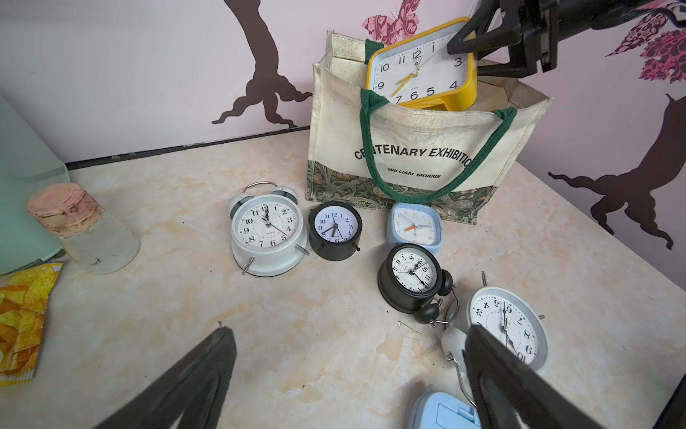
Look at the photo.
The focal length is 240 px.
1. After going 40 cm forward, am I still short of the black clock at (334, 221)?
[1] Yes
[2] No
[2]
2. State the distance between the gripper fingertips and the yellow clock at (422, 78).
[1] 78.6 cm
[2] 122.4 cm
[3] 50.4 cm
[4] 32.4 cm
[4]
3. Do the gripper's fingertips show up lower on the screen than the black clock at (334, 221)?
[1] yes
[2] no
[1]
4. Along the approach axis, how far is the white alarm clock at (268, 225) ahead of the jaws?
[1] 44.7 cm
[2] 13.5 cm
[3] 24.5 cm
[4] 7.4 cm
[3]
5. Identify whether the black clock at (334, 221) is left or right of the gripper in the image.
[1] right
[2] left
[2]
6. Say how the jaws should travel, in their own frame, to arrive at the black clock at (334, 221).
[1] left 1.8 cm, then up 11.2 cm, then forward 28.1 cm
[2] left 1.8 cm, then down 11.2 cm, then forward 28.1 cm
[2]
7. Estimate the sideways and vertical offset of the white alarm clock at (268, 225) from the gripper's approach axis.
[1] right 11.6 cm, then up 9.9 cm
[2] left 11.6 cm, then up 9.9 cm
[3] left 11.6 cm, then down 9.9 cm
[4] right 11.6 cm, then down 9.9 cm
[3]
